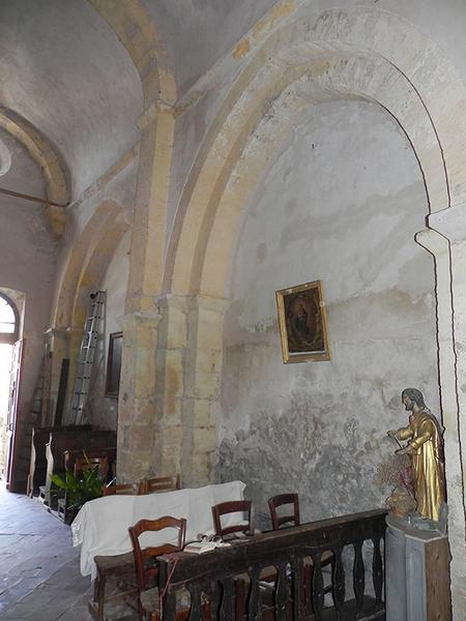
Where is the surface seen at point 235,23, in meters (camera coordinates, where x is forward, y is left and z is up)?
(5.45, -0.03, 3.21)

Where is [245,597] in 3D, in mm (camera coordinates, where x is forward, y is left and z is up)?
(3445, -91, -2030)

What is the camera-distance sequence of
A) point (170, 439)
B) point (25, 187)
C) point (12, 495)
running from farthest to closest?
1. point (25, 187)
2. point (12, 495)
3. point (170, 439)

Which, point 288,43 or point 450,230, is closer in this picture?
point 450,230

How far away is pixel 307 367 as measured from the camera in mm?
4707

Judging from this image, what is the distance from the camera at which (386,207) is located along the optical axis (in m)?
4.10

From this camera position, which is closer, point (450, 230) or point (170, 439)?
point (450, 230)

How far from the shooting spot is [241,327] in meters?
5.67

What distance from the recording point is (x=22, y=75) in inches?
343

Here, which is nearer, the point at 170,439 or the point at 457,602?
the point at 457,602

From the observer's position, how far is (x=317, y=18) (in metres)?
4.23

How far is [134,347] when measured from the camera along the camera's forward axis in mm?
5914

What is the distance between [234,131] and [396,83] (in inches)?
87.4

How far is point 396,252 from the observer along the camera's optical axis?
3945 mm

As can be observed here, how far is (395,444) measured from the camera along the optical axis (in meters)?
3.75

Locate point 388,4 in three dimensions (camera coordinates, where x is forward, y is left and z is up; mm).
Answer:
(3557, -1136, 2231)

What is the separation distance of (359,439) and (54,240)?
8.68 metres

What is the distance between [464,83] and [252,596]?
3263 mm

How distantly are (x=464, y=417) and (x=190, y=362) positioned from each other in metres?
3.54

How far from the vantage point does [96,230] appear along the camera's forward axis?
31.0 feet

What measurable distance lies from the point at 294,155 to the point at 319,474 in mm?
3295

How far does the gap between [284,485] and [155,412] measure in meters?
1.82

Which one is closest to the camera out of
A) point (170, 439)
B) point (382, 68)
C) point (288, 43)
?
point (382, 68)
